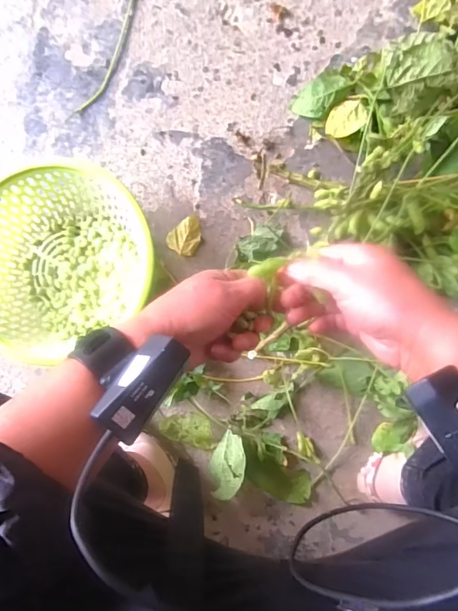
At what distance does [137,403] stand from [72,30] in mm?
715

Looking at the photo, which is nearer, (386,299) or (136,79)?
(386,299)

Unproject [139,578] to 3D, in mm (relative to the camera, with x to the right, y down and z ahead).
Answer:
(-66, 201, 316)

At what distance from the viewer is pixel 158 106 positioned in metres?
0.731

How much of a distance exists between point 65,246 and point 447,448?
1.986 ft

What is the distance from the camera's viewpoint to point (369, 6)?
72.9 centimetres

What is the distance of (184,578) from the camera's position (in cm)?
32.9

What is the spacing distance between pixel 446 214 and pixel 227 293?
1.374ft

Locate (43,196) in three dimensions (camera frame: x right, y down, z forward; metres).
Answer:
(-0.279, -0.162, 0.682)

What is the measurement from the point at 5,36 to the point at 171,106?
0.986 ft

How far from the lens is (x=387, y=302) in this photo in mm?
323

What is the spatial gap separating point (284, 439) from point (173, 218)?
0.378 meters

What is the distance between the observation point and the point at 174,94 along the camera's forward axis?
0.731m

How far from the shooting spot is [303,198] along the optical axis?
71.2 cm

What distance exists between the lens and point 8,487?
0.230 metres

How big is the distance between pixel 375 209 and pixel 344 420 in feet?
0.963

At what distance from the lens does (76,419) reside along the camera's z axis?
0.286 m

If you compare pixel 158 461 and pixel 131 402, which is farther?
pixel 158 461

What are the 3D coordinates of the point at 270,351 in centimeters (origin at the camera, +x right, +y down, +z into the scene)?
(6.1, 7.2, 69.3)

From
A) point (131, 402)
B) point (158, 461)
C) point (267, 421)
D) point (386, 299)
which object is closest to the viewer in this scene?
point (131, 402)

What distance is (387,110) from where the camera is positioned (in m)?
0.671

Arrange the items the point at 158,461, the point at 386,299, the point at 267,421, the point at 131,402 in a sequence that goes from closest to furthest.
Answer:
the point at 131,402
the point at 386,299
the point at 158,461
the point at 267,421

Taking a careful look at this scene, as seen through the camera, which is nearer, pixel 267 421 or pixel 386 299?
pixel 386 299
